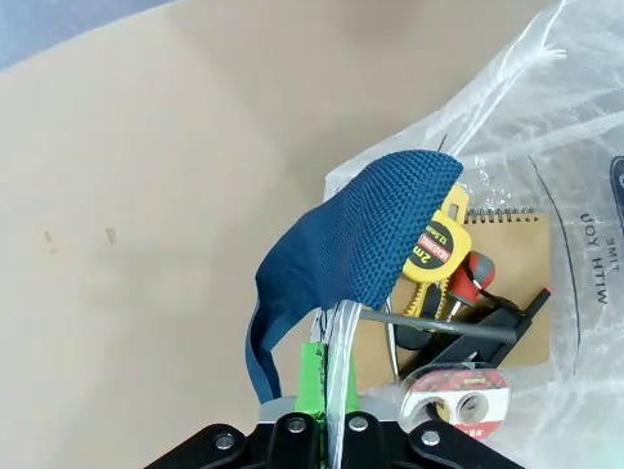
The z-distance from the camera to the spot at pixel (66, 202) is 376mm.
Along the camera's viewing axis, the spot at pixel (75, 14) is 1220mm out.
Seen from the camera, the spot at pixel (400, 3) lies further off than the spot at pixel (110, 223) by about 72mm.
The camera's distance to the spot at pixel (25, 47) comes out to 1175mm.
The camera's distance to the spot at pixel (317, 384) comes out to 123mm.
The spot at pixel (89, 102) sits 393mm from the camera.
